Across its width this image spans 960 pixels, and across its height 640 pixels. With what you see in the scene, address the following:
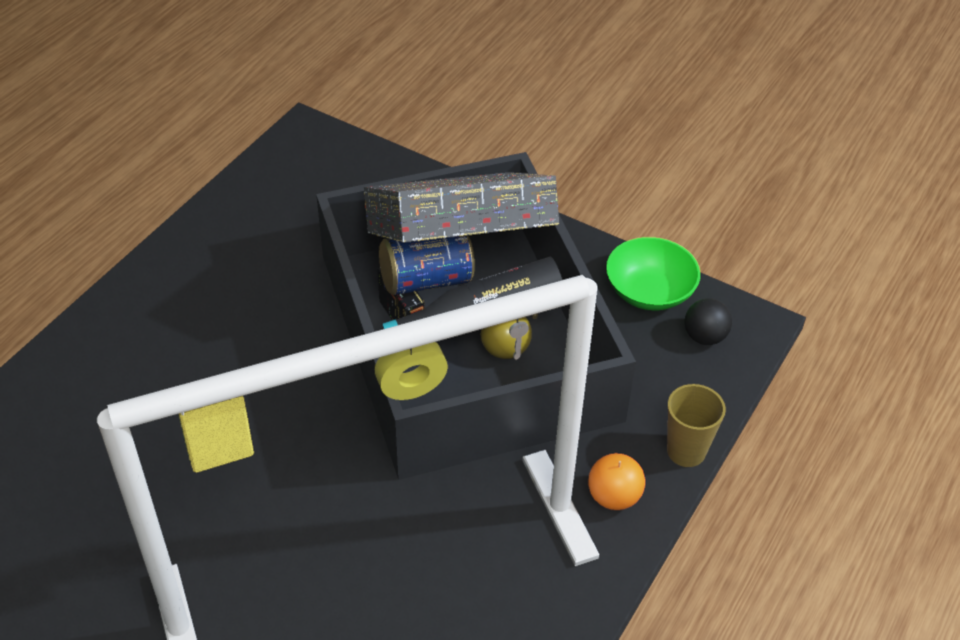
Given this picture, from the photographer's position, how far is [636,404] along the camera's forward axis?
166.0cm

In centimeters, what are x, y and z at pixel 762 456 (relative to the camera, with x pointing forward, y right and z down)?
(269.5, 59.1, 28.5)

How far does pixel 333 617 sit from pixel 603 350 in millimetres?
470

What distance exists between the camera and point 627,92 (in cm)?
349.5

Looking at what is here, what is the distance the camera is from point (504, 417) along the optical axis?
5.086 feet

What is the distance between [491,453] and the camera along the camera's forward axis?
5.241 ft

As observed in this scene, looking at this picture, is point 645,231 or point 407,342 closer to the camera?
point 407,342

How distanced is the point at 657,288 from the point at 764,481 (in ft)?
3.277

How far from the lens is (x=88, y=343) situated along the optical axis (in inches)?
67.43

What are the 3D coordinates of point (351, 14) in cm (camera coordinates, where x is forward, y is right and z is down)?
(371.1, -37.0, -88.0)

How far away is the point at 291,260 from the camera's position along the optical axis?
5.976 feet

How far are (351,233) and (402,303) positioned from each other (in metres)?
0.173

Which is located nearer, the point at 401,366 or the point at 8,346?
the point at 401,366

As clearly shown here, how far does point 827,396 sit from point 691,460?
4.327 ft

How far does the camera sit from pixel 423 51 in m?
3.601

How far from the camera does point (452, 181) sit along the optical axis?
5.480 ft

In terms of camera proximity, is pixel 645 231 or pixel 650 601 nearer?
pixel 650 601
